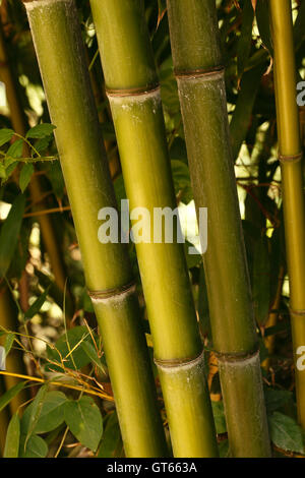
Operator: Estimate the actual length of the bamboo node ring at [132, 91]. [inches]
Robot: It's about 2.6 inches long.
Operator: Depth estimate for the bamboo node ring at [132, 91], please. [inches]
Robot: Somewhere near 44.9 inches.
